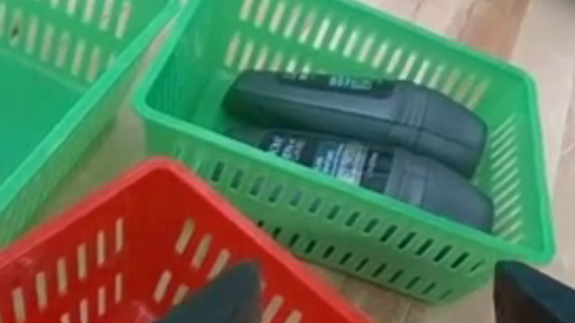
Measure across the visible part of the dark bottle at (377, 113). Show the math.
True size ~ 10.8 cm
Opposite edges: (238, 80), (484, 140)
Size in pixels = sqrt((484 - 238)**2 + (140 - 80)**2) = 253 px
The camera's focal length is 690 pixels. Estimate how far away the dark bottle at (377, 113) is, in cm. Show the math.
Depth = focal length * true size / size in pixels = 690 * 10.8 / 253 = 29.5 cm
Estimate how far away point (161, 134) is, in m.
0.222
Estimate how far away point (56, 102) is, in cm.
28.0
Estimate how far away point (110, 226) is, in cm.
19.9
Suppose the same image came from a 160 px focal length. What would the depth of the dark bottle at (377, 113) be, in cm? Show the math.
Depth = focal length * true size / size in pixels = 160 * 10.8 / 253 = 6.8 cm
